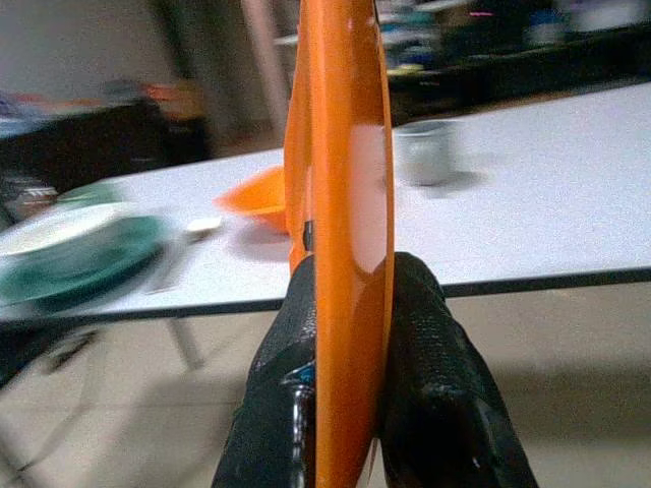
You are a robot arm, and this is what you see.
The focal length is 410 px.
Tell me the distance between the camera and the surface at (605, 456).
Approx. 32.9 inches.
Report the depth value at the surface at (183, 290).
Approx. 18.1 inches.
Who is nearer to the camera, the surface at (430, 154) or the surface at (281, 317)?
The surface at (281, 317).
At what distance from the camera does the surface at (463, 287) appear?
Approx. 14.4 inches.
